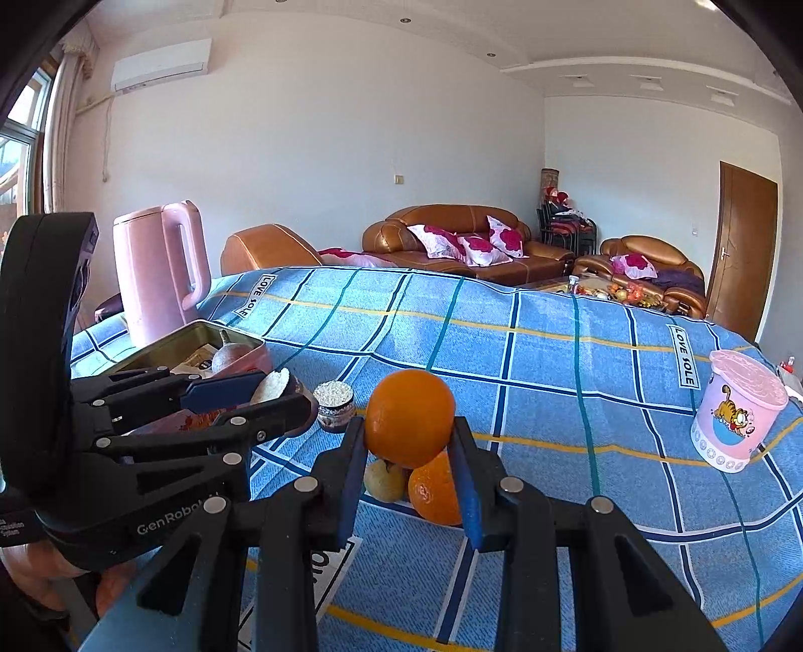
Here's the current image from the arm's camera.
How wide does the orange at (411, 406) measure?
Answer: 0.031 metres
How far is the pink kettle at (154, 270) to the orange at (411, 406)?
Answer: 0.470 metres
